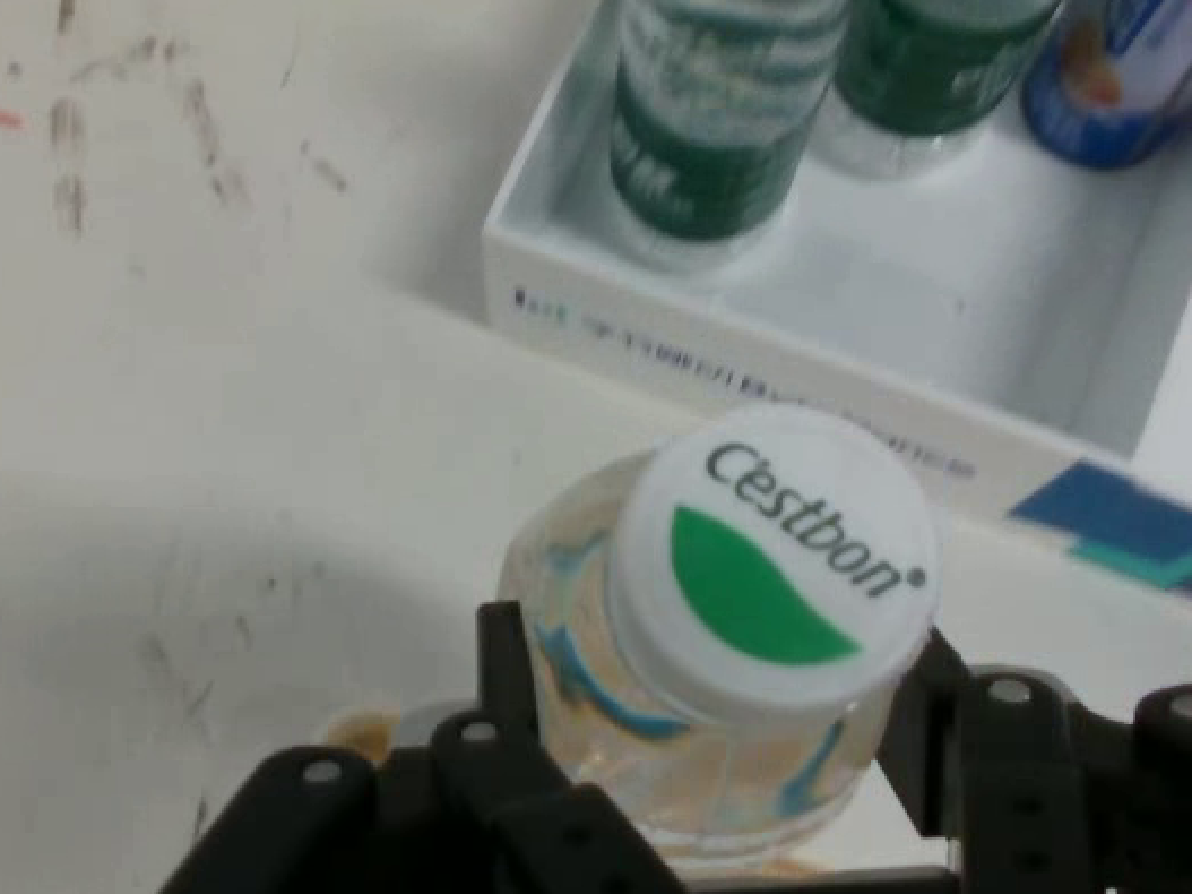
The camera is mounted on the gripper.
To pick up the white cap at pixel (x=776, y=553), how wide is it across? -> Looks like 3.5 centimetres.
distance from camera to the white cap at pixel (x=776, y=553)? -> It's 15.0 centimetres away.
